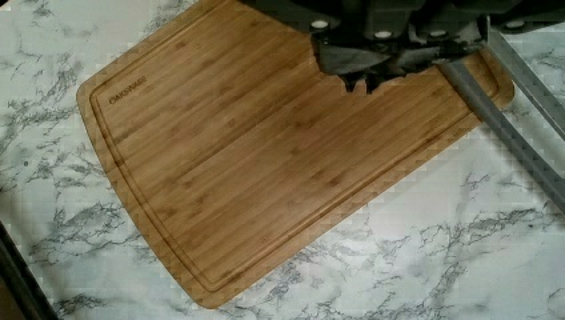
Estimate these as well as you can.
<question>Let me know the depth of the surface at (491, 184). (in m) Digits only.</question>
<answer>0.431</answer>
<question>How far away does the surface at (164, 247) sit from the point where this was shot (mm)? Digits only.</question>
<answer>439</answer>
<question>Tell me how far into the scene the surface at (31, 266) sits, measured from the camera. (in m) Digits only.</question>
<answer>0.467</answer>
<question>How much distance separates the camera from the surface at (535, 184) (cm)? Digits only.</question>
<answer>42.6</answer>
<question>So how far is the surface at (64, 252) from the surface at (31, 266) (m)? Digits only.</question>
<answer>0.043</answer>
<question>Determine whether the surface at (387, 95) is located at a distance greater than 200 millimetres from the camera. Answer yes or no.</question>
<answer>Yes.</answer>
